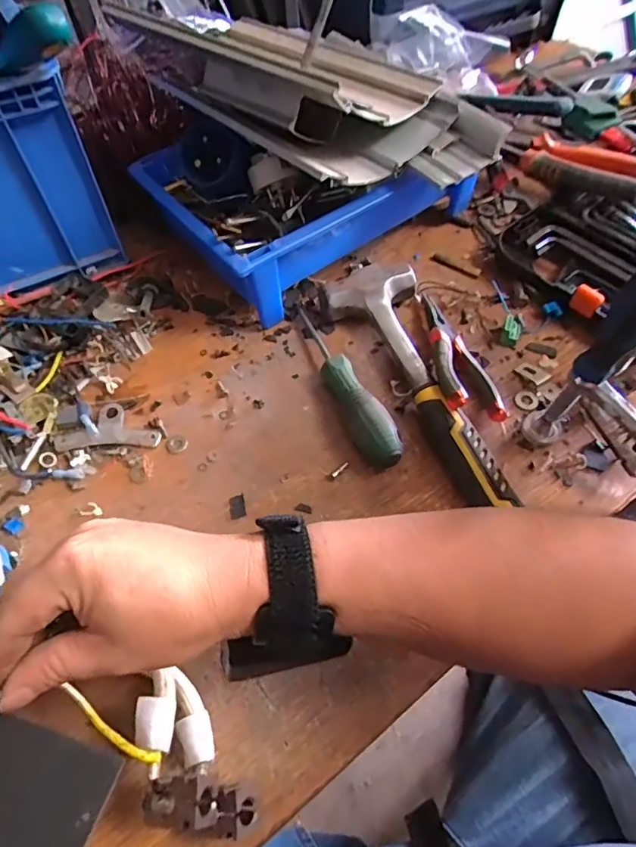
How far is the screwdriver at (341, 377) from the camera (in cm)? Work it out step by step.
Edges: (297, 305), (393, 464)
Physical size across the line of sight ≈ 16.3 cm
Size in pixels = sqrt((393 - 297)^2 + (464 - 305)^2) = 186 px
Focal length ≈ 510 px
Depth = focal length * physical size / size in pixels = 510 * 16.3 / 186 = 44.7 cm
